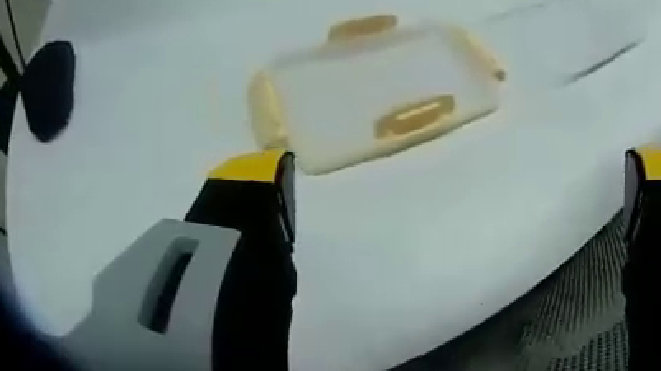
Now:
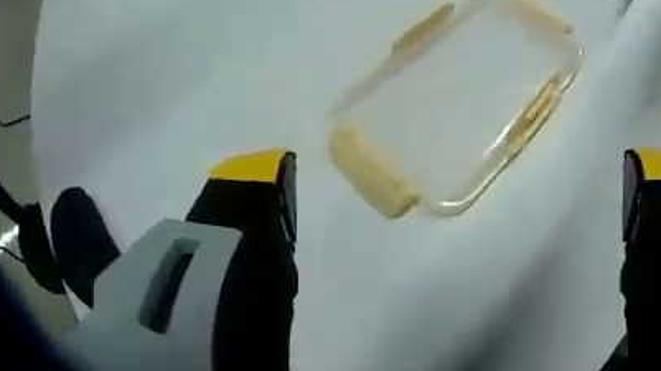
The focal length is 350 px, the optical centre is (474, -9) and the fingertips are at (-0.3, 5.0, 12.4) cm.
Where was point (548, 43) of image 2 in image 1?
[470, 76]
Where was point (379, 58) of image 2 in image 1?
[318, 43]
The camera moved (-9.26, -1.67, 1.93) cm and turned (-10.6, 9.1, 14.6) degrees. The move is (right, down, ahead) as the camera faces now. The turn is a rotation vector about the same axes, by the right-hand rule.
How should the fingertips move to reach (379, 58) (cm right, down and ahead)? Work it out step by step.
Same point in image 1: (318, 43)
Lens distortion: noticeable, but triangulation still works here
With the camera's turn undone = (318, 43) rotated by (10.6, -9.1, -14.6) degrees = (262, 27)
Shift in x = 262 - 379 = -117 px
Pixels from centre = 262 - 474 = -212 px
Depth = (focal length × move right - pixels from centre × move ahead) / shift = (350 × (-9.26) - (-212) × 1.93) / (-117) = (-3241 - (-409.16)) / (-117) = -2831.84 / (-117) = 24.2 cm
Right of the camera ≈ -6.8 cm
Down from the camera ≈ 4.8 cm
From the fingertips = (right, down, depth) - fingertips = (-6.8, 4.8, 24.2) - (-0.3, 5.0, 12.4) = (-6.5, -0.2, 11.8) cm
If I closed now, would that point be between the fingertips? no
